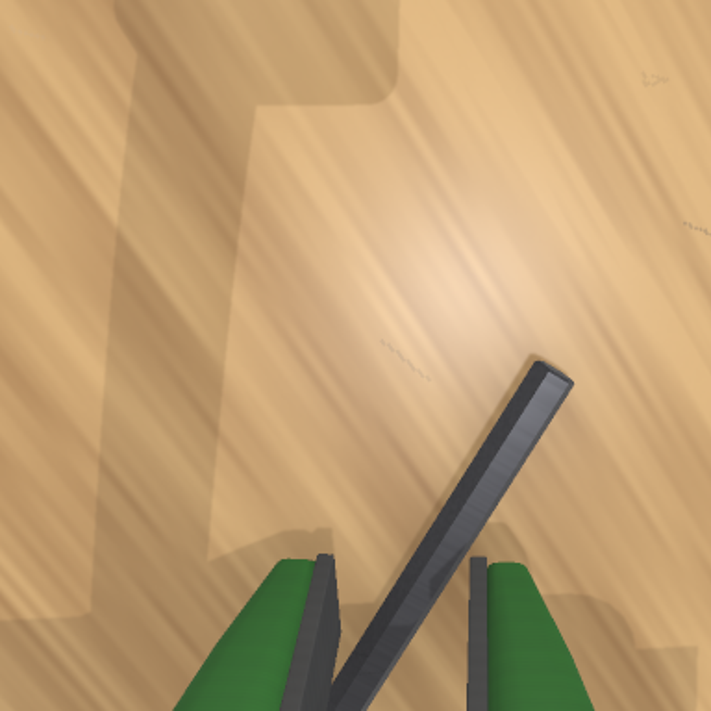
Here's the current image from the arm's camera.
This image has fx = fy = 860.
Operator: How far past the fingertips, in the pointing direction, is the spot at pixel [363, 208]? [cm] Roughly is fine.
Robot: 2 cm
